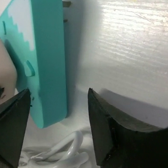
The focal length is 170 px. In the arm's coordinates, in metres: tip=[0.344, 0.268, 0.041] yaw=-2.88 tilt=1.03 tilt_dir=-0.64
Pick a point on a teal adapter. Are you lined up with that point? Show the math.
Teal adapter: pixel (45, 56)
Going straight down, the gripper lands at: (80, 89)
Offset right in the image ≈ -0.005 m
Offset up in the image ≈ 0.033 m
Image right, in the arm's axes = (cos(yaw), sin(yaw)) = (cos(-2.88), sin(-2.88)) = (-0.966, -0.259)
Image up, in the arm's axes = (-sin(yaw), cos(yaw)) = (0.259, -0.966)
Move = offset right × image right + offset up × image up = -0.005 × (-0.966, -0.259) + 0.033 × (0.259, -0.966) = (0.013, -0.031) m
New position = tip + move = (0.344, 0.268) + (0.013, -0.031) = (0.357, 0.237) m
Distance to move = √(0.013² + (-0.031)²) = 0.034 m
Lined up (within 0.02 m)? 0.034 ≥ 0.02, so no
